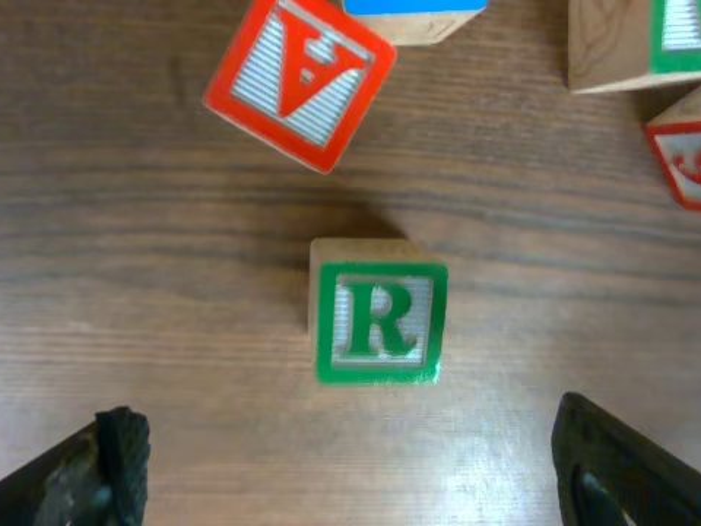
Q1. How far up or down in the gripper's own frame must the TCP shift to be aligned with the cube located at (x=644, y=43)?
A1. 2.8 inches up

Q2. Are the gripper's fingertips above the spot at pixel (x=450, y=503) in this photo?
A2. yes

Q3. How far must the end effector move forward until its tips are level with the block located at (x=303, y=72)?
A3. 1.5 inches

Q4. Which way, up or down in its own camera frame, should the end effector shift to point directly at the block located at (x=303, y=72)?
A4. up

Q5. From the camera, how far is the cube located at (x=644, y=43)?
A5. 4.2 inches

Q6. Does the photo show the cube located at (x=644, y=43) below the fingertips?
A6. no

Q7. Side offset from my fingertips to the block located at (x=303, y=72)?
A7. 0.2 inches to the left

